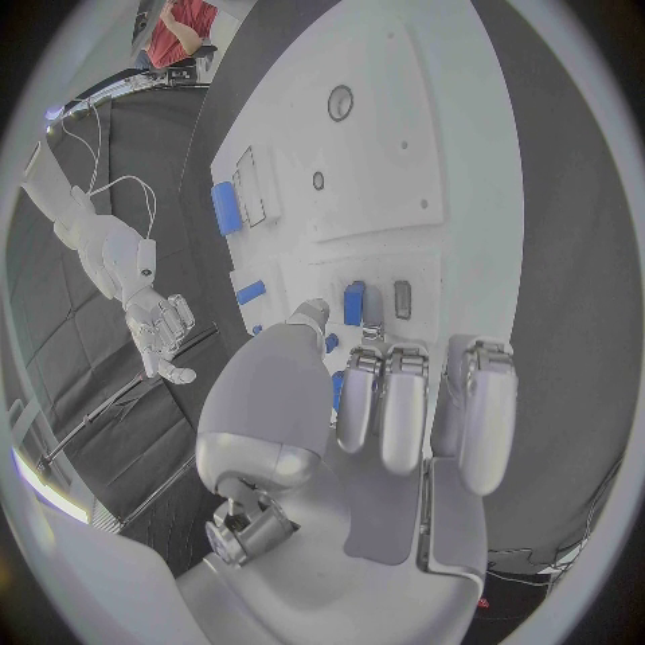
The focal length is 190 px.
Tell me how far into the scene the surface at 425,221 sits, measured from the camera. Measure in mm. About 96 mm from the camera.
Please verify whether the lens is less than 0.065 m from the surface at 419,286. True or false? false
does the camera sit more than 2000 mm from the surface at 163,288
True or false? false
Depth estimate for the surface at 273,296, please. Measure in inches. Looks like 9.1 in.
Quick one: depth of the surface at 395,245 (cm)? Estimated at 12.2 cm.
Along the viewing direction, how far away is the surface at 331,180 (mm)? Estimated at 126 mm.
